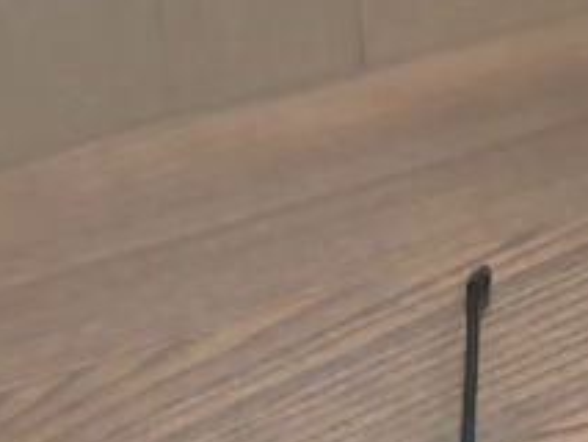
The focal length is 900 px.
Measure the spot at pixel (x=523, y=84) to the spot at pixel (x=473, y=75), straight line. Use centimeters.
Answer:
3.9 centimeters.
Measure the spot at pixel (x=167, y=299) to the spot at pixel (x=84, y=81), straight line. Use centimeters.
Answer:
22.8 centimeters.
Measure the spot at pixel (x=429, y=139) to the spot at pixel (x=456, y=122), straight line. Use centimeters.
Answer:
2.8 centimeters.
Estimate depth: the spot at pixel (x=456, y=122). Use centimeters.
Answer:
57.8 centimeters.
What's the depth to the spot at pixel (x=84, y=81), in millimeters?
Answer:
607 millimeters.
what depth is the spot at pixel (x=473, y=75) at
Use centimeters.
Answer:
64.2 centimeters.
